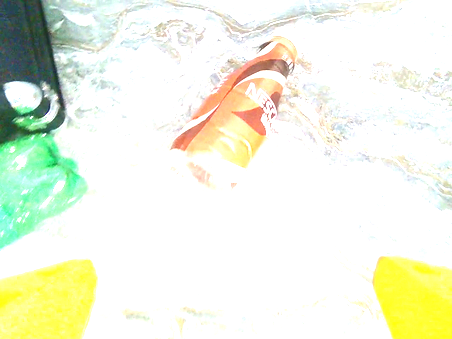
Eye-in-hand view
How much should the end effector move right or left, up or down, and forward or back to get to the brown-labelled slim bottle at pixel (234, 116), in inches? right by 0.0, up by 0.8 and forward by 5.0
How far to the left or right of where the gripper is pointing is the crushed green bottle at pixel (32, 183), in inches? left by 5.5
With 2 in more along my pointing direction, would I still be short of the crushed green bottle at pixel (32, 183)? Yes
